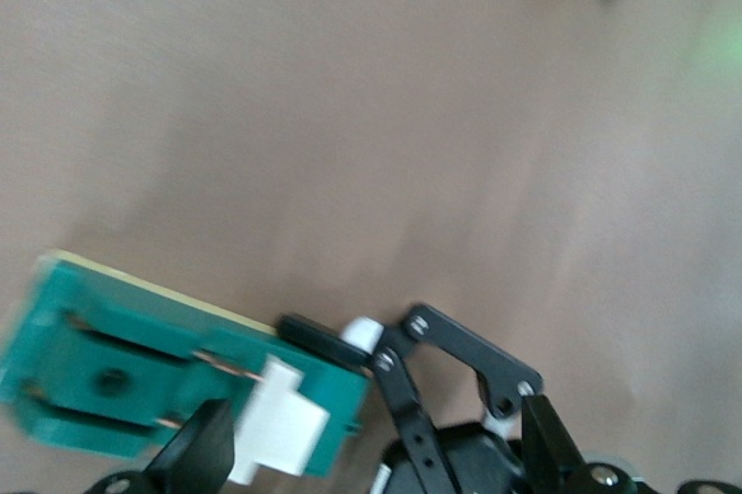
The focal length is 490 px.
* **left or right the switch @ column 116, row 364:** left
